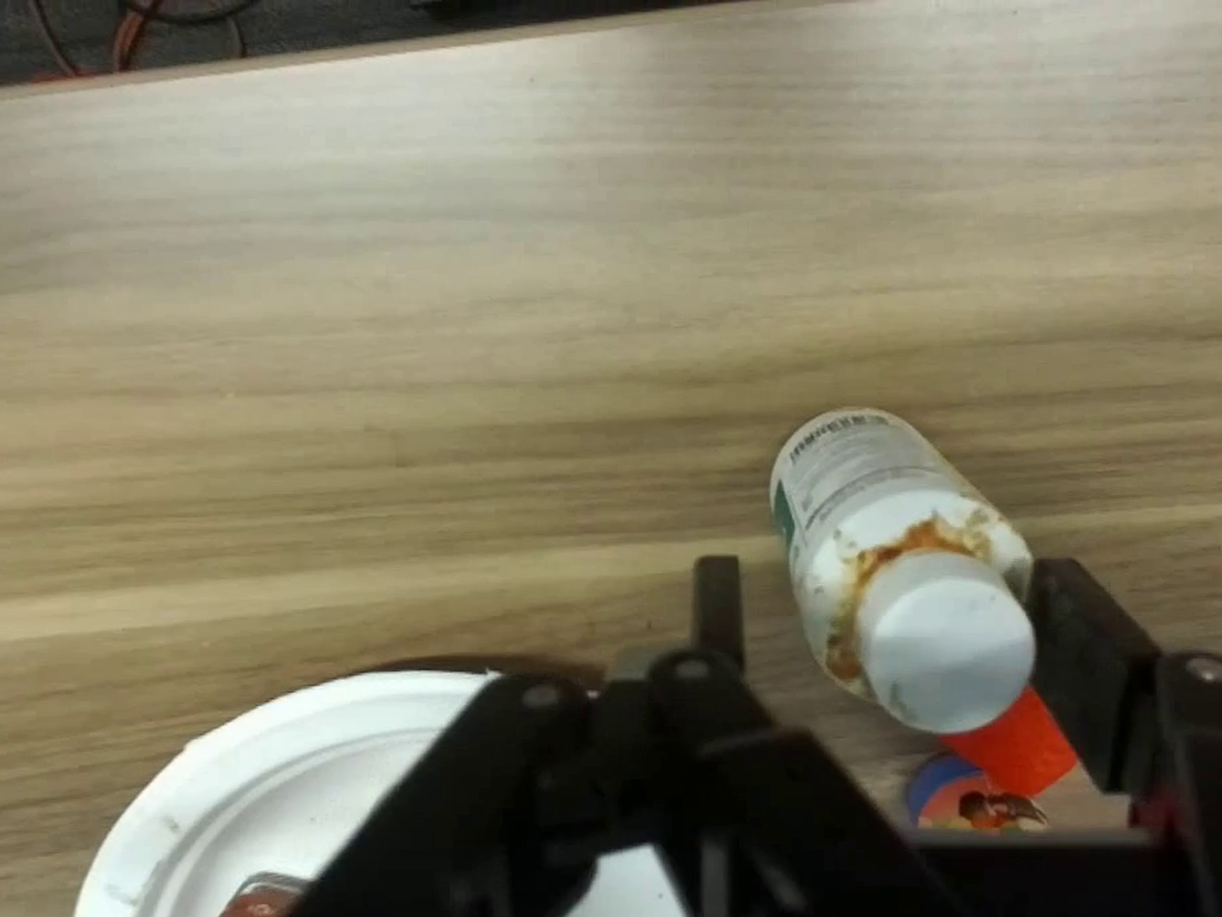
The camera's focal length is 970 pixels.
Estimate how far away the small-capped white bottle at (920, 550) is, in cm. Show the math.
Real size ~ 4.0 cm
Edges: (816, 655), (978, 493)
Apparent size = sqrt((978 - 816)**2 + (655 - 493)**2) = 229 px
Depth = focal length * real size / apparent size = 970 * 4.0 / 229 = 16.9 cm
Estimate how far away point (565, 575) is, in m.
0.248
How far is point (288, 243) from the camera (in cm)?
22.5
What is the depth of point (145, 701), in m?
0.257
